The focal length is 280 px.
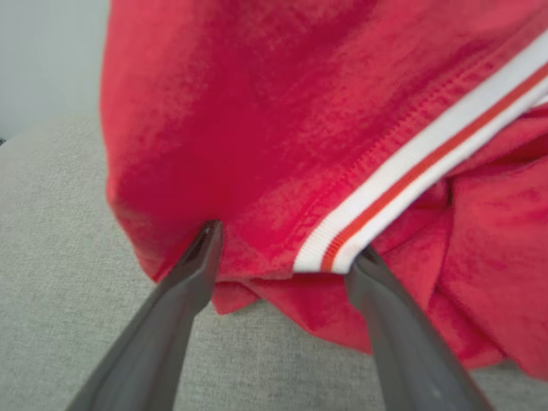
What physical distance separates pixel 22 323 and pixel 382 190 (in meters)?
0.250

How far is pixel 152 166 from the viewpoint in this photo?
7.9 centimetres

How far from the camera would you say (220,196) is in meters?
0.098

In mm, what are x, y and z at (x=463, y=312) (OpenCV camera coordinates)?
(64, 36, 94)

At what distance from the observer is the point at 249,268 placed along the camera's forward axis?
105 mm

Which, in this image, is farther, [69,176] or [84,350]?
[69,176]

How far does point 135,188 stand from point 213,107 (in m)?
0.033

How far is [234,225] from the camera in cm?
10.6

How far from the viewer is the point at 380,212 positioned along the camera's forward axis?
0.299 ft

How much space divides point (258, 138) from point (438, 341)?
2.84 inches

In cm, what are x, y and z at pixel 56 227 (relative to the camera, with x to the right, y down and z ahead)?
(-18.4, 1.9, 23.2)

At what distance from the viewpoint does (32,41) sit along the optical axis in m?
0.601

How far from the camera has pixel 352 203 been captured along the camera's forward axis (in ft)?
0.310

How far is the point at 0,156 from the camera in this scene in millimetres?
400

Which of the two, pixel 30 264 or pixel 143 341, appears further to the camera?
pixel 30 264

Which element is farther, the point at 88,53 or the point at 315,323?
the point at 88,53

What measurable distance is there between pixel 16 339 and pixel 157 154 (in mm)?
209
